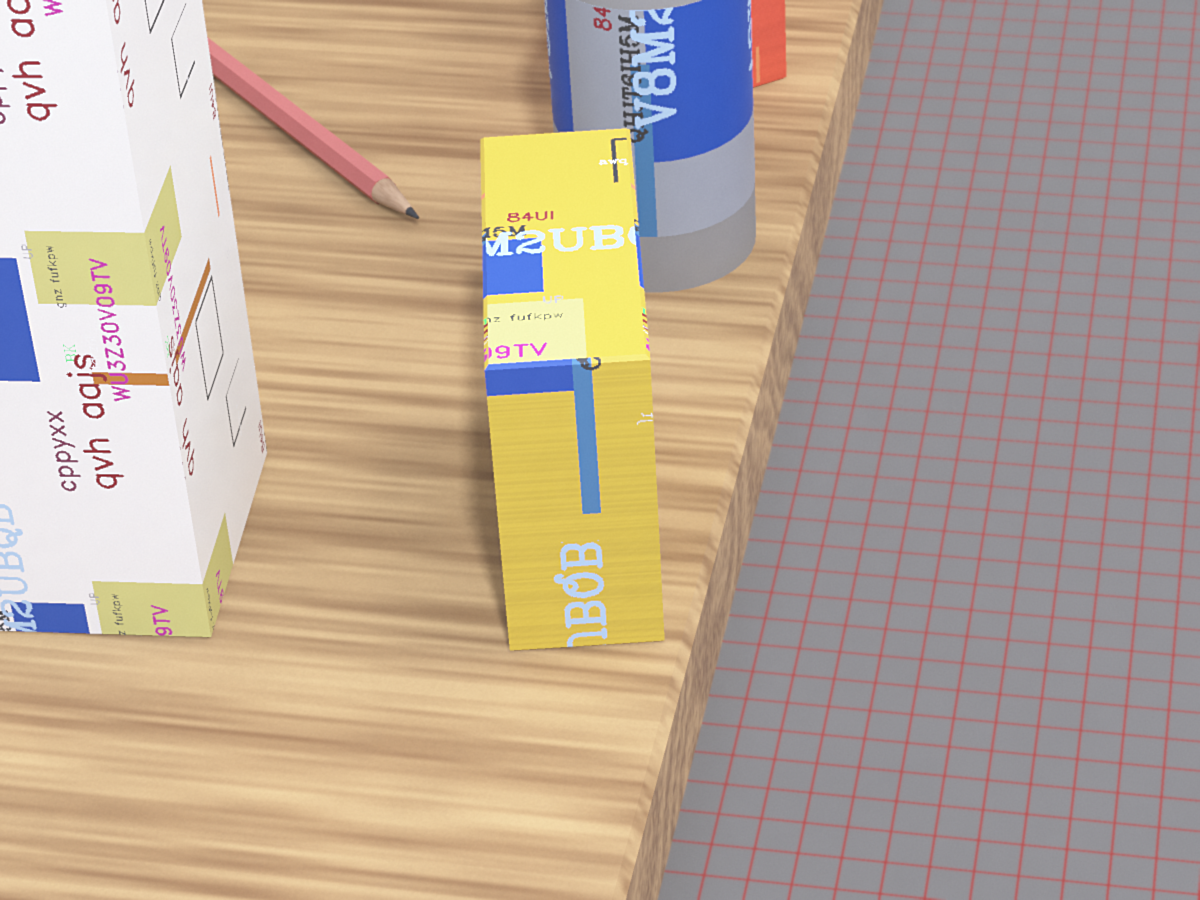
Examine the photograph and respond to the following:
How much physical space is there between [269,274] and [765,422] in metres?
0.120

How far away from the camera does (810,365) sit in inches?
72.36

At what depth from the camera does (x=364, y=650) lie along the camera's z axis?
0.621 meters

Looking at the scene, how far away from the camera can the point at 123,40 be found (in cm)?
55.0

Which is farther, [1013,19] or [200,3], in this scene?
[1013,19]

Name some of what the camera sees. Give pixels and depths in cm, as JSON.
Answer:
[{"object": "box", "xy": [570, 390], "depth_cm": 58.0}]

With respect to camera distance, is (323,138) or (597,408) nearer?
(597,408)

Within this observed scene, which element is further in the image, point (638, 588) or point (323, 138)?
point (323, 138)

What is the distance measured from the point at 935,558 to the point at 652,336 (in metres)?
1.012

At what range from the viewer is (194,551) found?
612 millimetres

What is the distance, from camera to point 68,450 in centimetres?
60.0

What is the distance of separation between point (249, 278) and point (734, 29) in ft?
0.419

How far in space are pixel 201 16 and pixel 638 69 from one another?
0.111 m

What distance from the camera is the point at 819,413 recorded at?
5.909ft

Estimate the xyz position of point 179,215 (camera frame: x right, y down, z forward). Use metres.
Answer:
(-0.078, -0.044, 0.592)

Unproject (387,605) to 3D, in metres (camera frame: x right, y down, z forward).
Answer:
(-0.042, 0.031, 0.631)

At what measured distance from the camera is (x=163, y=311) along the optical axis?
22.91 inches

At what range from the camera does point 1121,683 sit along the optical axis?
1.609m
